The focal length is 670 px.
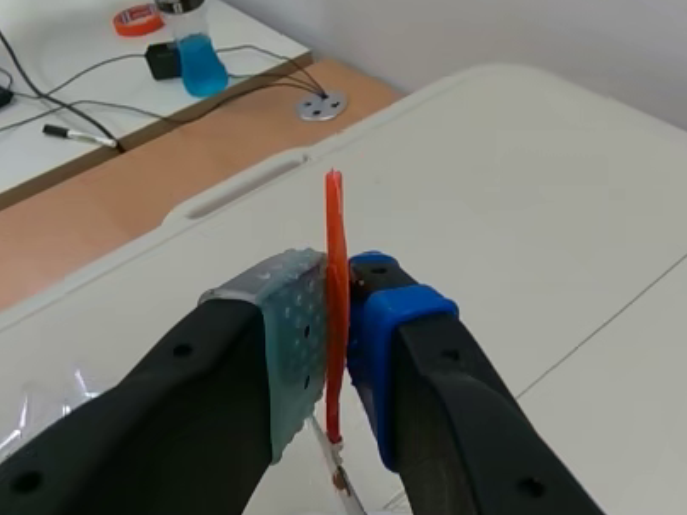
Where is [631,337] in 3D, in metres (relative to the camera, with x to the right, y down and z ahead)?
(0.167, 0.046, 0.373)

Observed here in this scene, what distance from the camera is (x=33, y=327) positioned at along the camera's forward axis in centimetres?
44.0

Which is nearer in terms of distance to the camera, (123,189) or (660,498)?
(660,498)

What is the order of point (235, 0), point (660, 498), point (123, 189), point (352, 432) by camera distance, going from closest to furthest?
point (660, 498), point (352, 432), point (123, 189), point (235, 0)

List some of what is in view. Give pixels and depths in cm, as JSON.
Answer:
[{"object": "thin orange handle", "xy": [335, 301], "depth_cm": 12.1}, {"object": "bottle", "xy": [189, 12], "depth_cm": 95.7}]

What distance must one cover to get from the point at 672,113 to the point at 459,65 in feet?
0.973

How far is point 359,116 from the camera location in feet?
3.127

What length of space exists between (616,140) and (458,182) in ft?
0.429

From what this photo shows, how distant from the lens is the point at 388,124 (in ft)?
1.805

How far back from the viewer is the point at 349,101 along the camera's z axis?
0.984m

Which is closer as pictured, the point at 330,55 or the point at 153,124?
the point at 153,124

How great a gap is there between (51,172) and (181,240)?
55.4 cm

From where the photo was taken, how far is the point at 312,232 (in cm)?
47.0

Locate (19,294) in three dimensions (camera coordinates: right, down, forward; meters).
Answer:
(-0.369, 0.043, 0.789)

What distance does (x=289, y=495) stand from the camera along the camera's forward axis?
33.8 cm

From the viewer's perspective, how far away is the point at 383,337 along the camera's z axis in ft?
0.338

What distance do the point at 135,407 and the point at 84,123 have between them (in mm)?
1031

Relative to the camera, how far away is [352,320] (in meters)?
0.119
